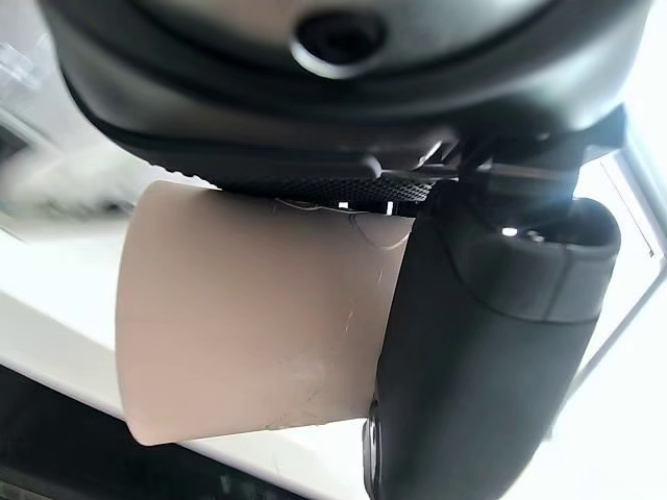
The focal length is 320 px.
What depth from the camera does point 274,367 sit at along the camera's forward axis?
85 millimetres

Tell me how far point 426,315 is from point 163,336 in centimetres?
6.6

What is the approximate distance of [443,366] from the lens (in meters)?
0.066

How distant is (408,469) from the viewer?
0.252 feet

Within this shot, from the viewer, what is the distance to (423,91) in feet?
0.159

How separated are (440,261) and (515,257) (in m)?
0.014

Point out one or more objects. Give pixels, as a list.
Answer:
- cup (250, 313)

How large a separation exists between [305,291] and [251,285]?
0.048ft

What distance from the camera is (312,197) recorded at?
0.088 m

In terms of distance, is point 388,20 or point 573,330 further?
point 573,330

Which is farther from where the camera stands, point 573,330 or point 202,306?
point 202,306

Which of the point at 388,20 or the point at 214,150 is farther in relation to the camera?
the point at 214,150

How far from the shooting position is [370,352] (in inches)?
3.50

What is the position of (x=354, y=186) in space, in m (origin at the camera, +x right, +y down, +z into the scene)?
(0.001, -0.019, 0.081)

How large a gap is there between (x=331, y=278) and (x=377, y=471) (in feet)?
0.175

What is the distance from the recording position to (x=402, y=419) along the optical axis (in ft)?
0.249

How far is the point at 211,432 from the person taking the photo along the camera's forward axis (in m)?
0.085

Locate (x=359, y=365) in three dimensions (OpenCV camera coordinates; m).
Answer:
(0.003, 0.029, 0.088)
